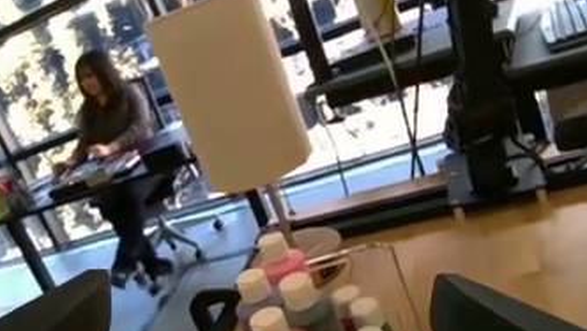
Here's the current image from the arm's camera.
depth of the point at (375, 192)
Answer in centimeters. 99.6cm.
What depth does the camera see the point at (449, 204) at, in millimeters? 847mm.
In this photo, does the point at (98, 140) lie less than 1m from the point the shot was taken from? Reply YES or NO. NO.
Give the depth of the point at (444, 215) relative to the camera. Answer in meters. 0.870m.
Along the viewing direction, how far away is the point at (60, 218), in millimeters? 4002mm.
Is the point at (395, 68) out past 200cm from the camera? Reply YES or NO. NO.
